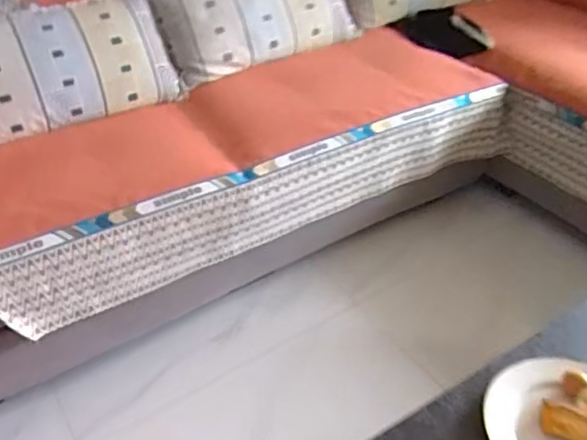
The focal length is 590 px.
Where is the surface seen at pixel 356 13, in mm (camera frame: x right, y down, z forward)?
(214, -719, 2046)

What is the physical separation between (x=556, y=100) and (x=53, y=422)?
1600mm

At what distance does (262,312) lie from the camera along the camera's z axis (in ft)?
5.21

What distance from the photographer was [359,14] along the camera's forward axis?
206.5 cm

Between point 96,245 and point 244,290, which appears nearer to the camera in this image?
point 96,245

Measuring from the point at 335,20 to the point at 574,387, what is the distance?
4.428 feet

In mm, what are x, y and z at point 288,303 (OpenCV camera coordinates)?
(-16, 227, 1603)

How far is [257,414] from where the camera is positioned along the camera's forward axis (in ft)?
4.51

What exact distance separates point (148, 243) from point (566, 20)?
1.71m

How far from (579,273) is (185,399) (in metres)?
1.15

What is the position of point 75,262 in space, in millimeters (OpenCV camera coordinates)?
(-460, 88, 1200)

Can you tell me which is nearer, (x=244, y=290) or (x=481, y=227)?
(x=244, y=290)

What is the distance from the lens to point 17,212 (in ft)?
4.01

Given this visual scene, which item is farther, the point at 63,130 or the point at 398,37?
the point at 398,37

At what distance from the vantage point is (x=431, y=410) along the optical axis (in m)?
0.86

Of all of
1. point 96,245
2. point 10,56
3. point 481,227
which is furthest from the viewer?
point 481,227

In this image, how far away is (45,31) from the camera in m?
1.36

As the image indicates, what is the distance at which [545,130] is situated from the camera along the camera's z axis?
1.82m

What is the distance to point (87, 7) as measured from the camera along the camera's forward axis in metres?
1.46

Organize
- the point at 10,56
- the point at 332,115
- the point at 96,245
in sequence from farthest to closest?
1. the point at 332,115
2. the point at 10,56
3. the point at 96,245

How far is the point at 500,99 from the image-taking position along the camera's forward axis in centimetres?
180.0

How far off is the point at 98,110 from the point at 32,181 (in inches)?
9.66

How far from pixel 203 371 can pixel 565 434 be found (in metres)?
0.88
